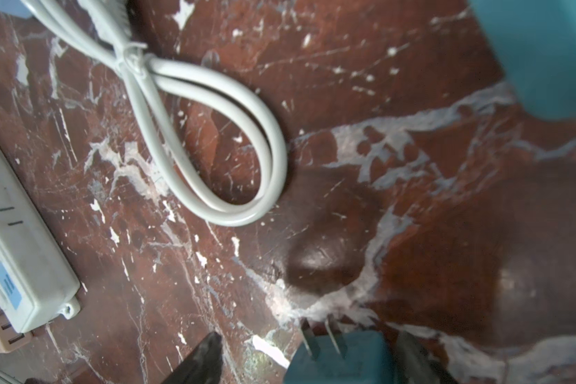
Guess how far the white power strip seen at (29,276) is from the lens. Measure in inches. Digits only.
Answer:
7.5
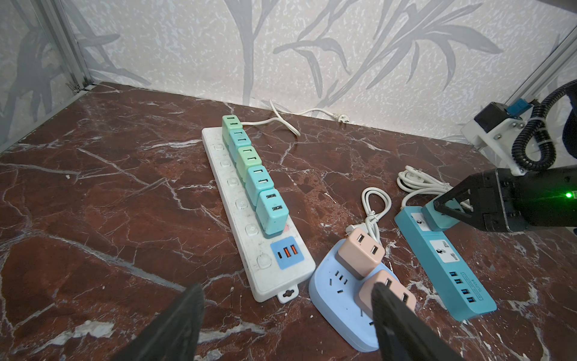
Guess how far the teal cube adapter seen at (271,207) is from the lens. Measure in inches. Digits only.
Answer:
9.4
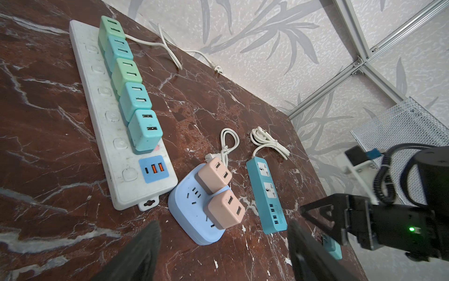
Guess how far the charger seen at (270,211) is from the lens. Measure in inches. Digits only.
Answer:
13.1
